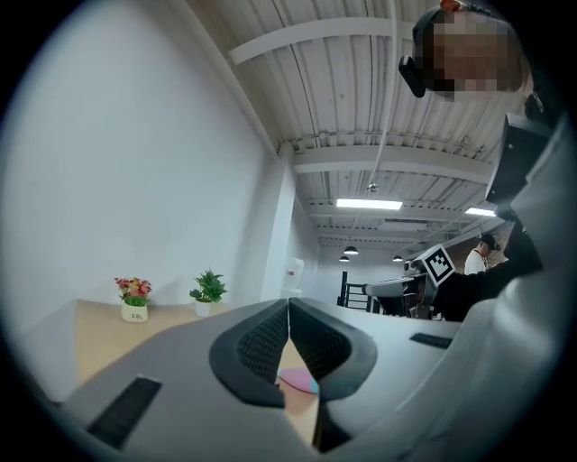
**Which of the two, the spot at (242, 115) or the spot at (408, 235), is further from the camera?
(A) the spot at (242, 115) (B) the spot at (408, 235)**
B

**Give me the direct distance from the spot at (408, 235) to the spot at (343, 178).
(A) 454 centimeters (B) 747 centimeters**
A

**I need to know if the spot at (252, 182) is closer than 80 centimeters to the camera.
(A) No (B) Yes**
A

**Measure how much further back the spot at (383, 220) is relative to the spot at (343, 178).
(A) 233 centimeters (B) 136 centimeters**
B

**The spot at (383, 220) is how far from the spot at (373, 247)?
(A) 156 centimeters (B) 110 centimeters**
A

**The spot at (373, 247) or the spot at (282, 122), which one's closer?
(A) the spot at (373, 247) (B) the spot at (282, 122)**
B

